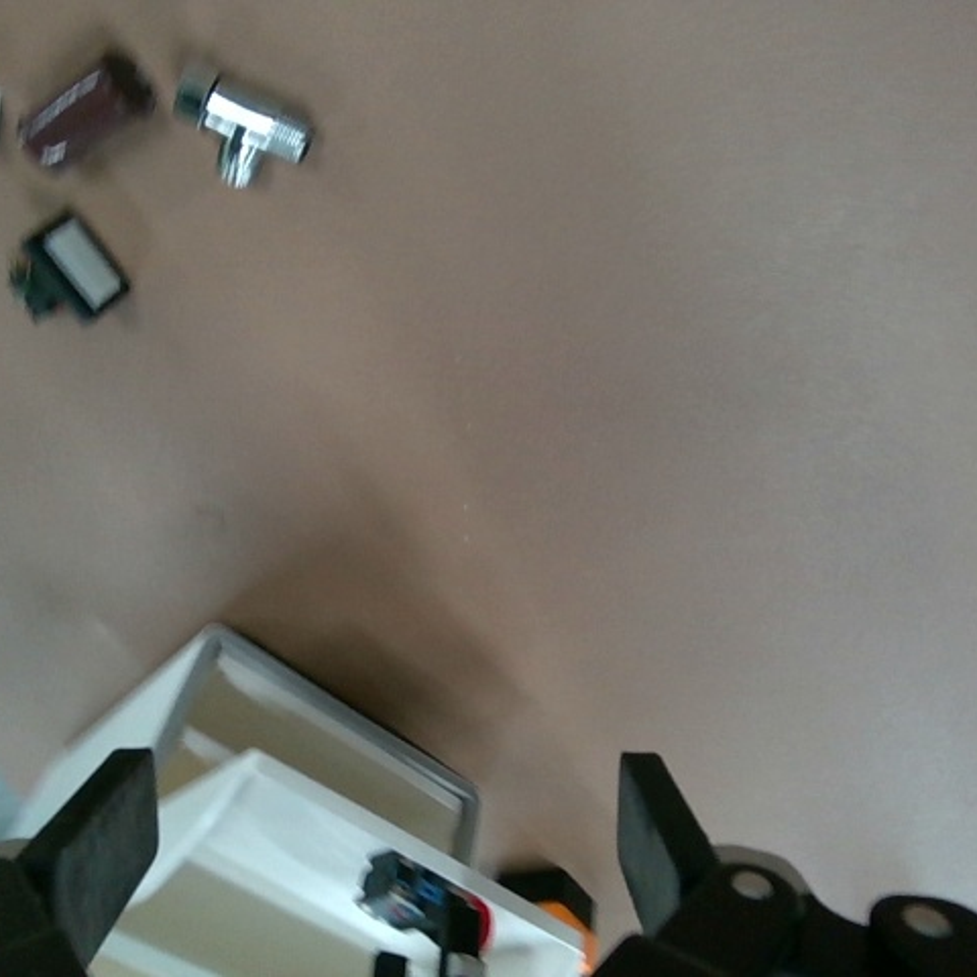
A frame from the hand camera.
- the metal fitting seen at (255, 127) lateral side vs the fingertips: Left.
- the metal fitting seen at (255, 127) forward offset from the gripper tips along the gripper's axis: 19.6cm.
